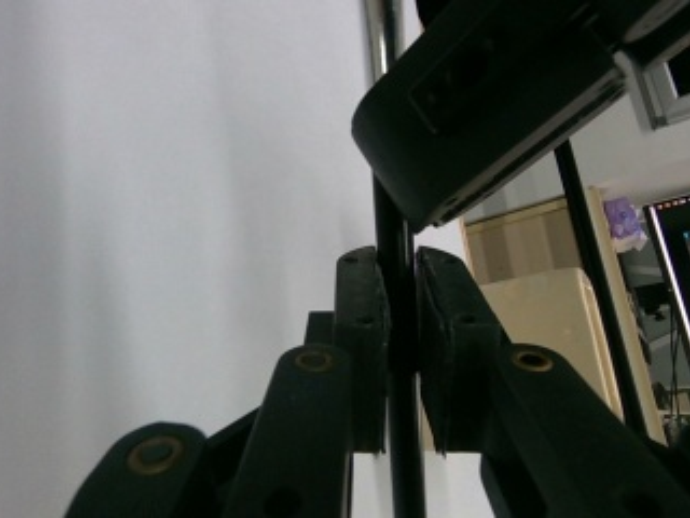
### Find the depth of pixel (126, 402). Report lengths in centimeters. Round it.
13 centimeters

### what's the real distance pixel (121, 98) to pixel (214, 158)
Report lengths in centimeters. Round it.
4 centimeters

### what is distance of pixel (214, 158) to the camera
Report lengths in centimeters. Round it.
19 centimeters

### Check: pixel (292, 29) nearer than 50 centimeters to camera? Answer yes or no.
yes

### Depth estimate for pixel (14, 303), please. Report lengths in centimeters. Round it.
12 centimeters

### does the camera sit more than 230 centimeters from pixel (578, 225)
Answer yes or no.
no

